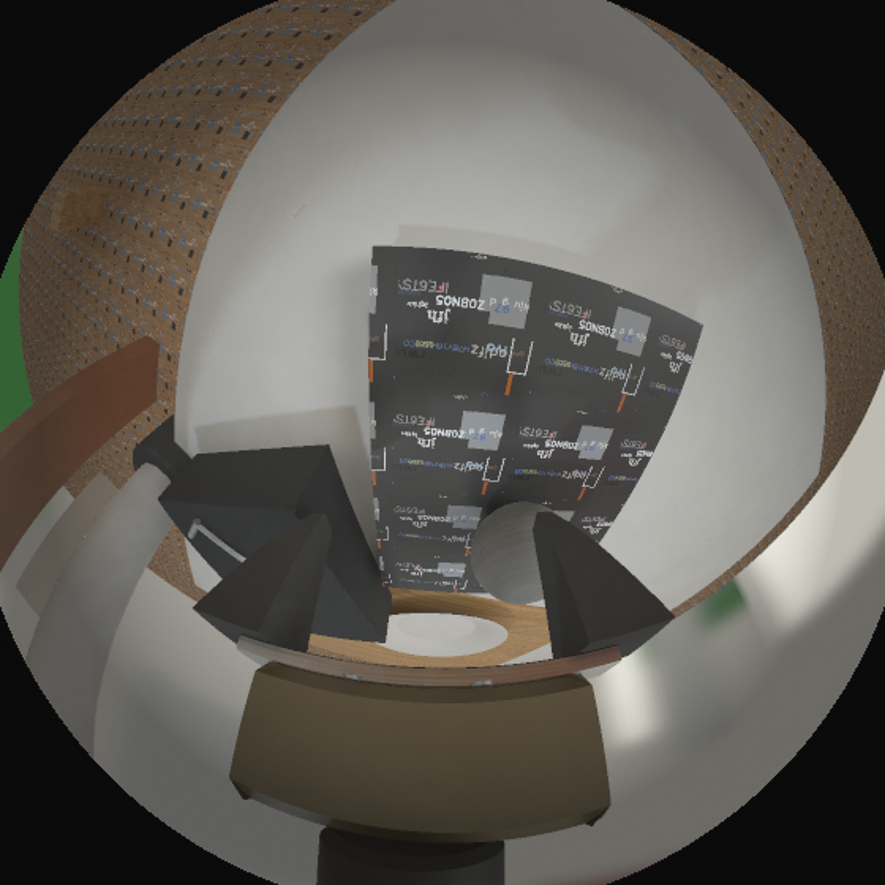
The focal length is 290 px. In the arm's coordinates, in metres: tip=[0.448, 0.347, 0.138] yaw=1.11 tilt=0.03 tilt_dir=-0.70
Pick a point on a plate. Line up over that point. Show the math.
Plate: pixel (441, 634)
Where the gripper would land: (433, 465)
Offset right in the picture ≈ -0.007 m (measured in the arm's xy plane; from this camera angle, the point appears right of the landing spot)
Offset up in the picture ≈ -0.294 m
Picture right, in the arm's axes = (cos(yaw), sin(yaw)) = (cos(1.11), sin(1.11)) = (0.445, 0.896)
Picture up, in the arm's axes = (-sin(yaw), cos(yaw)) = (-0.896, 0.445)
Move = offset right × picture right + offset up × picture up = -0.007 × (0.445, 0.896) + (-0.294) × (-0.896, 0.445) = (0.260, -0.137) m
Target = tip + move = (0.448, 0.347) + (0.260, -0.137) = (0.708, 0.210) m
Distance to move = √(0.260² + (-0.137)²) = 0.294 m
Lined up already (within 0.02 m)? 0.294 ≥ 0.02, so no
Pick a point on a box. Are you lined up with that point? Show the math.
Box: pixel (269, 504)
Where the gripper would land: (433, 465)
Offset right in the picture ≈ -0.079 m
Offset up in the picture ≈ 0.002 m
Picture right, in the arm's axes = (cos(yaw), sin(yaw)) = (cos(1.11), sin(1.11)) = (0.445, 0.896)
Picture up, in the arm's axes = (-sin(yaw), cos(yaw)) = (-0.896, 0.445)
Move = offset right × picture right + offset up × picture up = -0.079 × (0.445, 0.896) + 0.002 × (-0.896, 0.445) = (-0.037, -0.070) m
Target = tip + move = (0.448, 0.347) + (-0.037, -0.070) = (0.411, 0.277) m
Distance to move = √((-0.037)² + (-0.070)²) = 0.079 m
Lined up (within 0.02 m)? 0.079 ≥ 0.02, so no
